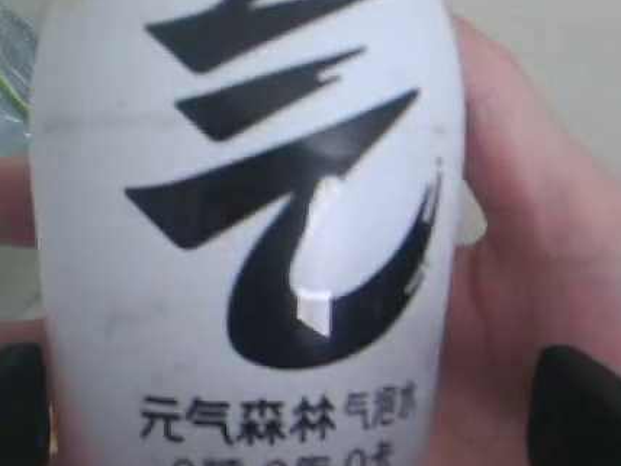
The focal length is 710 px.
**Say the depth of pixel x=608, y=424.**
Maybe 97 millimeters.

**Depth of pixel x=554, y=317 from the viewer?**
Estimated at 125 millimeters.

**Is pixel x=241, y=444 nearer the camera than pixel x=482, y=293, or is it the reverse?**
pixel x=241, y=444

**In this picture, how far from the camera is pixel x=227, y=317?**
87 millimeters.

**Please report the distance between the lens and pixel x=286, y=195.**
I'd say 84 millimeters.

